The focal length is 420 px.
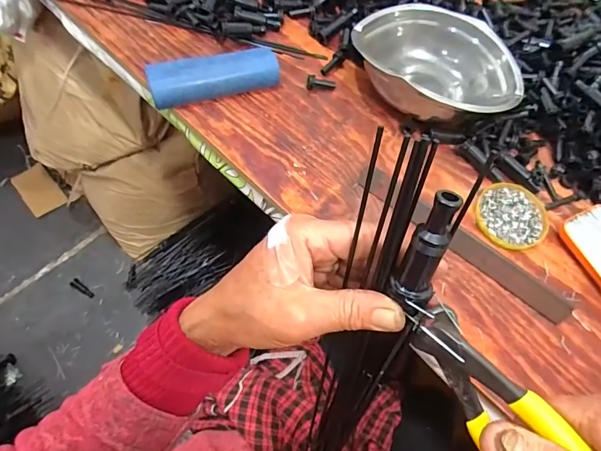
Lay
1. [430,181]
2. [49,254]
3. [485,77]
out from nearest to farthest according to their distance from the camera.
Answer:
1. [430,181]
2. [485,77]
3. [49,254]

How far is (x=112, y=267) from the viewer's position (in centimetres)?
119.3

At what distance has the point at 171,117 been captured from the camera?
21.69 inches

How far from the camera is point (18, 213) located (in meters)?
1.238

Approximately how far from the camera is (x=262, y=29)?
0.589 m

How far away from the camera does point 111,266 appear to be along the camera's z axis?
47.05 inches

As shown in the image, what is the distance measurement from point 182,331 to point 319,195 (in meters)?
0.276

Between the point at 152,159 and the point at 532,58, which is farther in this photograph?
the point at 152,159

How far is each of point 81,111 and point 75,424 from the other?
73.7 cm

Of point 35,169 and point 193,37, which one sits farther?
point 35,169

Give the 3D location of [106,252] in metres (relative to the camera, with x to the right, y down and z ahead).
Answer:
(-0.564, 0.079, 1.208)

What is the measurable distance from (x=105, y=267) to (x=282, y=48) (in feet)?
2.883

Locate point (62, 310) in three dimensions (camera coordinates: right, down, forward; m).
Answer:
(-0.639, 0.230, 1.118)

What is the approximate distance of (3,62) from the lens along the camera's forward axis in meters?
0.936

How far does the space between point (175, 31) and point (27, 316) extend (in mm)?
904

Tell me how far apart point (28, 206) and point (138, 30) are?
878mm

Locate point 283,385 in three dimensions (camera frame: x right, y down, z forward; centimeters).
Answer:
(-2.2, 20.4, 53.1)

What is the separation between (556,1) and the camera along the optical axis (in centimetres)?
68.8

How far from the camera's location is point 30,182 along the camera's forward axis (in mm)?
1258

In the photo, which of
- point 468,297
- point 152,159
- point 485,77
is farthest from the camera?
point 152,159

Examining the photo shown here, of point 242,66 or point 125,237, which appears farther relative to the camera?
point 125,237

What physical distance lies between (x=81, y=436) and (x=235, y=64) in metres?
0.440

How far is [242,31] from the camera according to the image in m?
0.574
